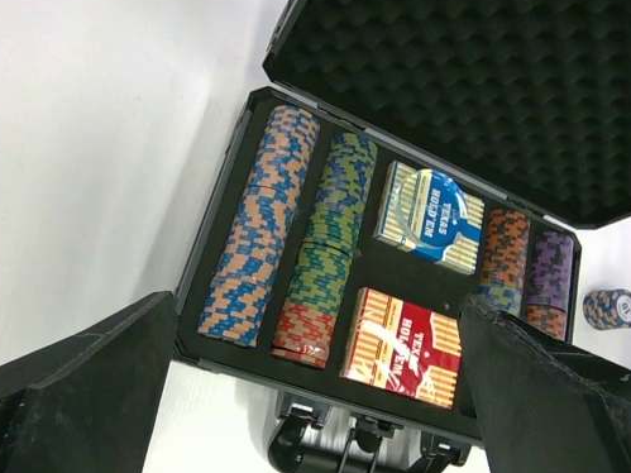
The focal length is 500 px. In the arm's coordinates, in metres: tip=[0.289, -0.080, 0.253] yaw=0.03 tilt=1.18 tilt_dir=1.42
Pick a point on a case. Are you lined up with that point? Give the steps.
Case: at (530, 70)
Spot straight below the gripper: (202, 346)
Error right in the picture ≈ 0.193 m
Error up in the picture ≈ 0.184 m
Picture right, in the arm's axes = (cos(yaw), sin(yaw)) = (cos(0.03), sin(0.03)) = (1.000, 0.030)
Picture up, in the arm's axes = (-sin(yaw), cos(yaw)) = (-0.030, 1.000)
Move = error right × picture right + error up × picture up = 0.193 × (1.000, 0.030) + 0.184 × (-0.030, 1.000) = (0.187, 0.190) m
Target = tip + move = (0.289, -0.080) + (0.187, 0.190) = (0.476, 0.110) m
Distance to move = √(0.187² + 0.190²) = 0.267 m
Lined up (within 0.02 m)? 0.267 ≥ 0.02, so no
